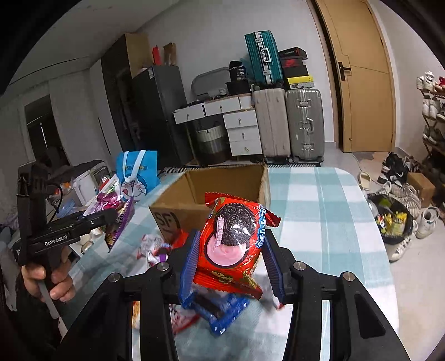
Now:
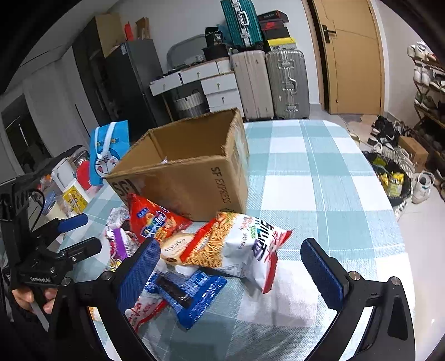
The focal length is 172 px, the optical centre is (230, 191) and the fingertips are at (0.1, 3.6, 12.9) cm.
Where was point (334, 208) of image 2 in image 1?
[336, 250]
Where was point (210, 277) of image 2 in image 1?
[238, 298]
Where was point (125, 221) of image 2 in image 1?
[160, 248]
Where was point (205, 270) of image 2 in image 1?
[235, 292]
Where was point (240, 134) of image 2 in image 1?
[267, 186]
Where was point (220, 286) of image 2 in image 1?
[245, 305]
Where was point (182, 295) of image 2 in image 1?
[217, 309]
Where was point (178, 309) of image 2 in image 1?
[213, 320]
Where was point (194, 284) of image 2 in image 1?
[226, 302]
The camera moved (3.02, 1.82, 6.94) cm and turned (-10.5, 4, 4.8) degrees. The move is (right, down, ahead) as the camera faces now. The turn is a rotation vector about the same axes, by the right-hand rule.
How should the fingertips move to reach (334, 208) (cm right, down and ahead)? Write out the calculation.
In image 1: (336, 250)
Lens distortion: too large to triangulate
Depth by eye ≈ 22.8 cm
Right of the camera ≈ 16.0 cm
Down from the camera ≈ 2.6 cm
Offset = (right, down, depth) − fingertips = (16.0, 2.6, 22.8) − (0.1, 3.6, 12.9) = (15.9, -1.0, 9.9) cm
Is that point where the fingertips would close? no
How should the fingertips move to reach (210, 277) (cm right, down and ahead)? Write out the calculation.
In image 1: (238, 298)
Lens distortion: too large to triangulate
Depth by eye ≈ 17.9 cm
Right of the camera ≈ -2.3 cm
Down from the camera ≈ 9.9 cm
Offset = (right, down, depth) − fingertips = (-2.3, 9.9, 17.9) − (0.1, 3.6, 12.9) = (-2.4, 6.3, 5.0) cm
Is that point where the fingertips would close? no
